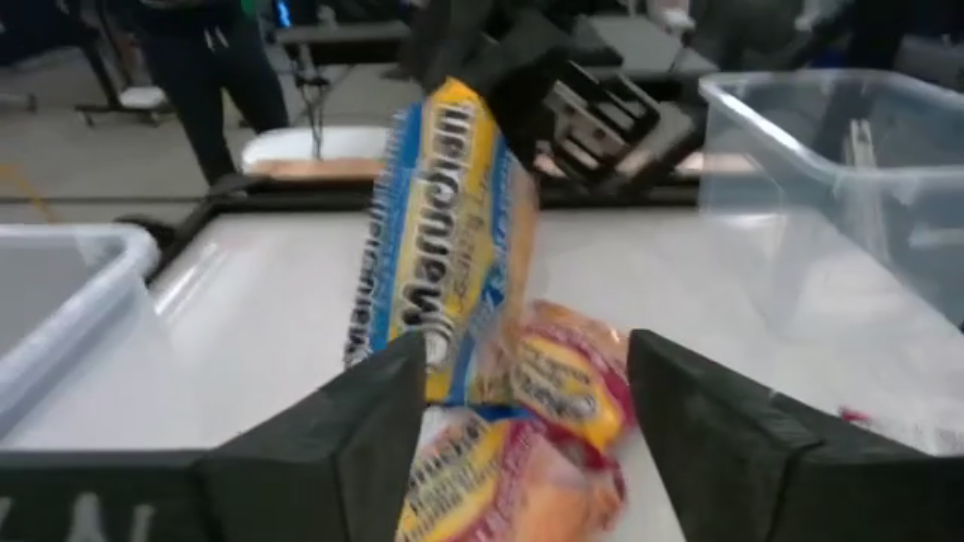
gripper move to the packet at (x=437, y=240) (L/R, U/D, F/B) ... left 2.6 centimeters; up 1.3 centimeters; forward 5.3 centimeters
